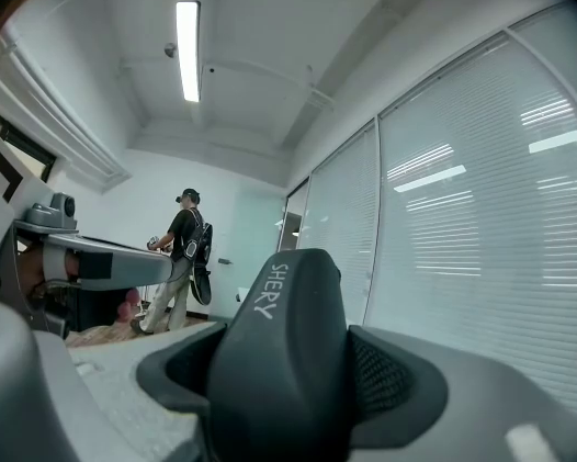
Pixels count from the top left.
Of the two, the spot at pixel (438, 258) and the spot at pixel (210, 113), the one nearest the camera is the spot at pixel (438, 258).
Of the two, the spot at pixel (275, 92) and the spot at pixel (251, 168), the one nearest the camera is the spot at pixel (275, 92).
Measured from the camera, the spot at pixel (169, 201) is two hundred forty-one centimetres away.
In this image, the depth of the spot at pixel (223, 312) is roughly two hundred forty-five centimetres.
